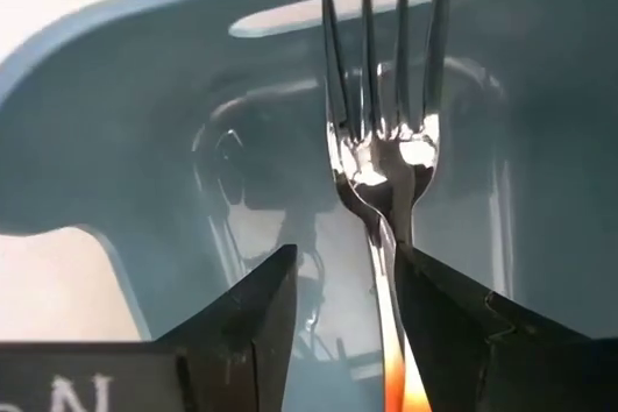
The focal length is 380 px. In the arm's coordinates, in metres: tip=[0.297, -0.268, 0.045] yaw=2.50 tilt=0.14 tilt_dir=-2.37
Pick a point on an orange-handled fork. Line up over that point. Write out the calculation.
Orange-handled fork: at (382, 168)
Going straight down, the gripper lands at: (344, 223)
Error right in the image ~ 0.012 m
Error up in the image ~ 0.023 m
Image right, in the arm's axes = (cos(yaw), sin(yaw)) = (cos(2.50), sin(2.50)) = (-0.801, 0.598)
Image up, in the arm's axes = (-sin(yaw), cos(yaw)) = (-0.598, -0.801)
Move = error right * image right + error up * image up = 0.012 * (-0.801, 0.598) + 0.023 * (-0.598, -0.801) = (-0.023, -0.011) m
Target = tip + move = (0.297, -0.268) + (-0.023, -0.011) = (0.274, -0.279) m
Distance to move = sqrt((-0.023)**2 + (-0.011)**2) = 0.025 m
Lined up already (within 0.02 m)? 0.025 >= 0.02, so no
